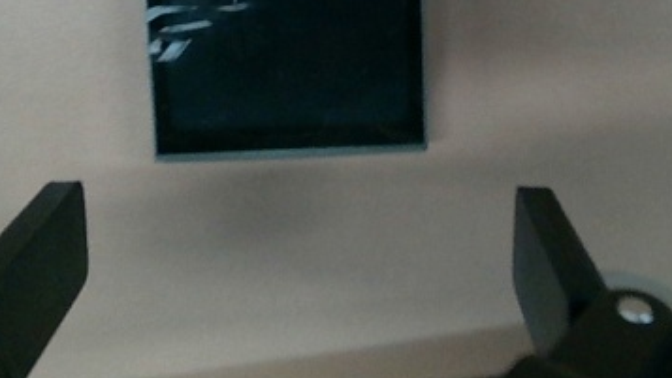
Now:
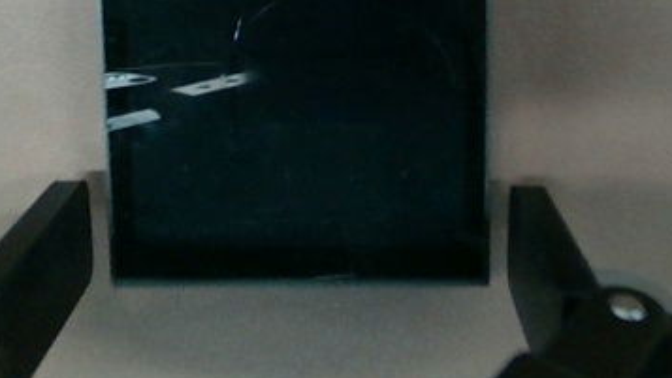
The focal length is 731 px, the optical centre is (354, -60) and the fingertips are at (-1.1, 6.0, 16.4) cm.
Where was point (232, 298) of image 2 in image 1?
[242, 176]
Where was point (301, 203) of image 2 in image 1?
[291, 99]
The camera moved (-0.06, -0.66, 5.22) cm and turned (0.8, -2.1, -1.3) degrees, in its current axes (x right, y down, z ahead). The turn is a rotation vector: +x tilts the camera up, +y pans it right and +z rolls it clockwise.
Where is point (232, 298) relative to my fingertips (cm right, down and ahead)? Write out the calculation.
Match in image 1: (242, 176)
Lens distortion: small
Corrected for the turn = (242, 176) rotated by (-0.8, 2.1, 1.3) degrees = (263, 184)
Parallax in y = 184 - 298 = -114 px
Pixels from centre = 184 - (-60) = 244 px
Depth = (focal length * move down - pixels from centre * move ahead) / parallax = (731 * (-0.66) - 244 * 5.22) / (-114) = (-482.46 - 1273.68) / (-114) = -1756.14 / (-114) = 15.4 cm
Right of the camera = (x - centre x) * depth / focal length = (232 - 354) * 15.4 / 731 = -2.6 cm
Down from the camera = (y - centre y) * depth / focal length = (298 - (-60)) * 15.4 / 731 = 7.5 cm
From the fingertips = (right, down, depth) - fingertips = (-2.6, 7.5, 15.4) - (-1.1, 6.0, 16.4) = (-1.5, 1.5, -1.0) cm
Would closing now pinch that exact spot? maybe
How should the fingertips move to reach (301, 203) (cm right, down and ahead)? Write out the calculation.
Match in image 1: (291, 99)
Lens distortion: small
Corrected for the turn = (291, 99) rotated by (-0.8, 2.1, 1.3) degrees = (314, 108)
Parallax in y = 108 - 203 = -95 px
Pixels from centre = 108 - (-60) = 168 px
Depth = (focal length * move down - pixels from centre * move ahead) / parallax = (731 * (-0.66) - 168 * 5.22) / (-95) = (-482.46 - 876.96) / (-95) = -1359.42 / (-95) = 14.3 cm
Right of the camera = (x - centre x) * depth / focal length = (301 - 354) * 14.3 / 731 = -1.0 cm
Down from the camera = (y - centre y) * depth / focal length = (203 - (-60)) * 14.3 / 731 = 5.1 cm
From the fingertips = (right, down, depth) - fingertips = (-1.0, 5.1, 14.3) - (-1.1, 6.0, 16.4) = (0.1, -0.9, -2.1) cm
Would closing now pinch that exact spot? maybe
